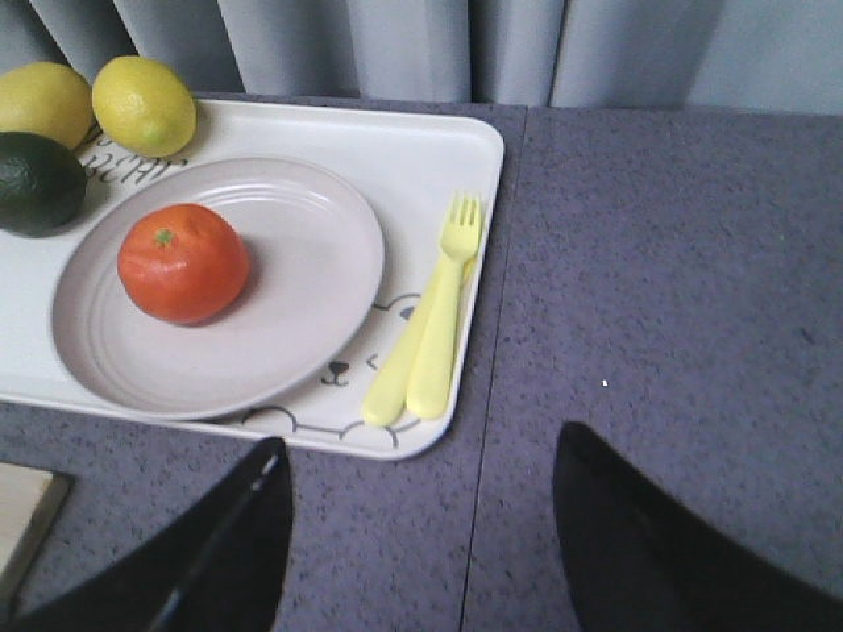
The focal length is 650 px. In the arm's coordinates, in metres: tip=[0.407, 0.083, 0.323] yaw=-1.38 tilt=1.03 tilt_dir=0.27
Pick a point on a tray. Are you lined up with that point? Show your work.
Tray: at (408, 161)
Spot straight below the gripper: below the picture
Gap right in the picture ≈ -0.035 m
Gap up in the picture ≈ 0.317 m
Picture right, in the arm's axes = (cos(yaw), sin(yaw)) = (cos(-1.38), sin(-1.38)) = (0.190, -0.982)
Picture up, in the arm's axes = (-sin(yaw), cos(yaw)) = (0.982, 0.190)
Move = gap right * picture right + gap up * picture up = -0.035 * (0.190, -0.982) + 0.317 * (0.982, 0.190) = (0.305, 0.095) m
New position = tip + move = (0.407, 0.083) + (0.305, 0.095) = (0.712, 0.178) m
Length of the move = sqrt(0.305^2 + 0.095^2) = 0.319 m
Lined up (within 0.02 m)? 0.319 >= 0.02, so no
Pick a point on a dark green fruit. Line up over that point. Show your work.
Dark green fruit: at (42, 177)
Spot straight below the gripper: below the picture
Gap right in the picture ≈ -0.262 m
Gap up in the picture ≈ 0.274 m
Picture right, in the arm's axes = (cos(yaw), sin(yaw)) = (cos(-1.38), sin(-1.38)) = (0.190, -0.982)
Picture up, in the arm's axes = (-sin(yaw), cos(yaw)) = (0.982, 0.190)
Move = gap right * picture right + gap up * picture up = -0.262 * (0.190, -0.982) + 0.274 * (0.982, 0.190) = (0.219, 0.309) m
New position = tip + move = (0.407, 0.083) + (0.219, 0.309) = (0.626, 0.392) m
Length of the move = sqrt(0.219^2 + 0.309^2) = 0.379 m
Lined up already (within 0.02 m)? 0.379 >= 0.02, so no
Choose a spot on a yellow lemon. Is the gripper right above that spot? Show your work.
Yellow lemon: at (145, 108)
Spot straight below the gripper: below the picture
Gap right in the picture ≈ -0.206 m
Gap up in the picture ≈ 0.328 m
Picture right, in the arm's axes = (cos(yaw), sin(yaw)) = (cos(-1.38), sin(-1.38)) = (0.190, -0.982)
Picture up, in the arm's axes = (-sin(yaw), cos(yaw)) = (0.982, 0.190)
Move = gap right * picture right + gap up * picture up = -0.206 * (0.190, -0.982) + 0.328 * (0.982, 0.190) = (0.283, 0.265) m
New position = tip + move = (0.407, 0.083) + (0.283, 0.265) = (0.690, 0.348) m
Length of the move = sqrt(0.283^2 + 0.265^2) = 0.388 m
Lined up (within 0.02 m)? 0.388 >= 0.02, so no
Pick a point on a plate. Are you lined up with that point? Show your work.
Plate: at (311, 233)
Spot straight below the gripper: below the picture
Gap right in the picture ≈ -0.101 m
Gap up in the picture ≈ 0.254 m
Picture right, in the arm's axes = (cos(yaw), sin(yaw)) = (cos(-1.38), sin(-1.38)) = (0.190, -0.982)
Picture up, in the arm's axes = (-sin(yaw), cos(yaw)) = (0.982, 0.190)
Move = gap right * picture right + gap up * picture up = -0.101 * (0.190, -0.982) + 0.254 * (0.982, 0.190) = (0.230, 0.147) m
New position = tip + move = (0.407, 0.083) + (0.230, 0.147) = (0.637, 0.230) m
Length of the move = sqrt(0.230^2 + 0.147^2) = 0.273 m
Lined up (within 0.02 m)? 0.273 >= 0.02, so no
